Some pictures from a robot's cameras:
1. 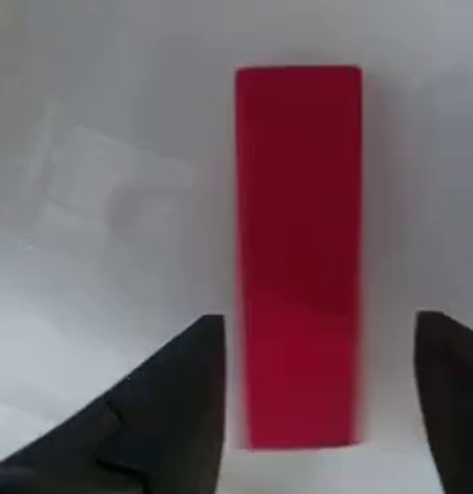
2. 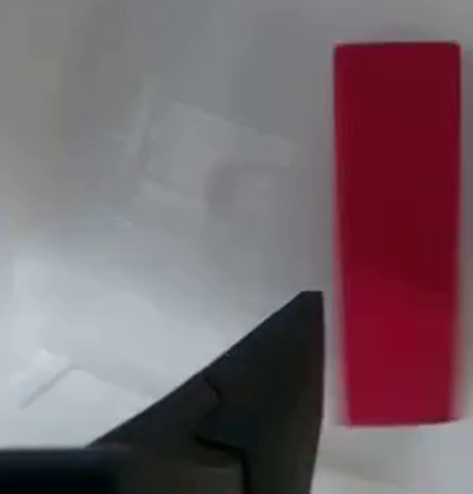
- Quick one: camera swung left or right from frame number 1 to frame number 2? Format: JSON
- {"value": "left"}
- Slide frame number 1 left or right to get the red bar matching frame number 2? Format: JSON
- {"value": "right"}
